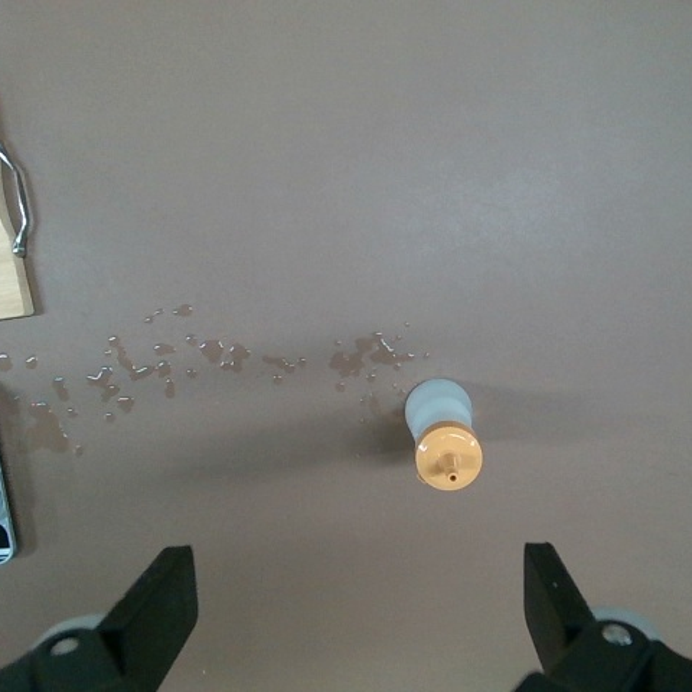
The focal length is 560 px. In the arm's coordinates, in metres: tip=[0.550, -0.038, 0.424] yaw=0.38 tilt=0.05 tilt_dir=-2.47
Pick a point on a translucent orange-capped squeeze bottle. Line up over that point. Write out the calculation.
Translucent orange-capped squeeze bottle: pixel (438, 407)
Where the gripper would land: (402, 351)
Gap right in the picture: about 0.036 m
Gap up in the picture: about -0.040 m
Picture right, in the arm's axes = (cos(yaw), sin(yaw)) = (cos(0.38), sin(0.38)) = (0.929, 0.371)
Picture up, in the arm's axes = (-sin(yaw), cos(yaw)) = (-0.371, 0.929)
Move = gap right * picture right + gap up * picture up = 0.036 * (0.929, 0.371) + (-0.040) * (-0.371, 0.929) = (0.048, -0.024) m
Goal = tip + move = (0.550, -0.038) + (0.048, -0.024) = (0.598, -0.062) m
Length of the move = sqrt(0.048^2 + (-0.024)^2) = 0.054 m
Lined up before moving (within 0.02 m)? 0.054 >= 0.02, so no
